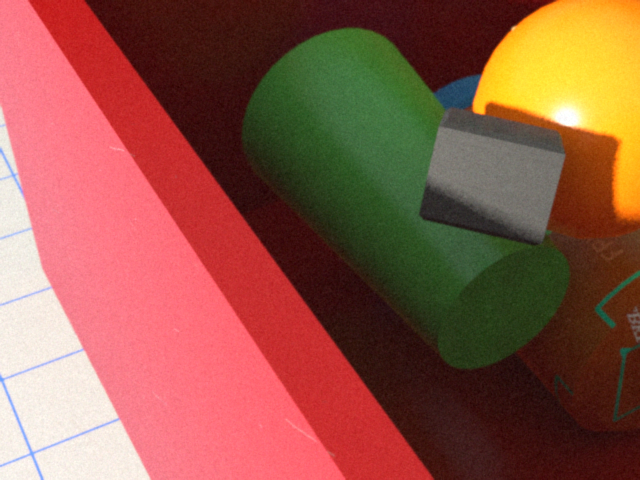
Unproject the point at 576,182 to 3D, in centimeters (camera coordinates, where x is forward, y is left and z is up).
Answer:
(30.4, -6.8, 1.5)

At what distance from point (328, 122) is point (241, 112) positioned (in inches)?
3.40

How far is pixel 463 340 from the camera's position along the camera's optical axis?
0.340m

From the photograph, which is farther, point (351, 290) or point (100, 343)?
point (351, 290)

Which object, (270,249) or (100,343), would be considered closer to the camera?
(100,343)

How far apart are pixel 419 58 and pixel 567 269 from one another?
15.9cm

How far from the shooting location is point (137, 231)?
26.6cm

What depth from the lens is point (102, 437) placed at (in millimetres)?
401

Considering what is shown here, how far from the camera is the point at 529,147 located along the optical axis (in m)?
0.275

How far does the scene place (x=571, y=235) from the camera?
12.91 inches

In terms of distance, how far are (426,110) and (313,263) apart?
0.111 metres

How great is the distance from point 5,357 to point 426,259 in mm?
181

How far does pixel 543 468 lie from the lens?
0.386m

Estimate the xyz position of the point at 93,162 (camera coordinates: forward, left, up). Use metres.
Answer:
(0.286, 0.057, 0.019)

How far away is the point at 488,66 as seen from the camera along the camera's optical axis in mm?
325

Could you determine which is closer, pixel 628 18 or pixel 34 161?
pixel 628 18

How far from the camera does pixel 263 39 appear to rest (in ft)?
1.406
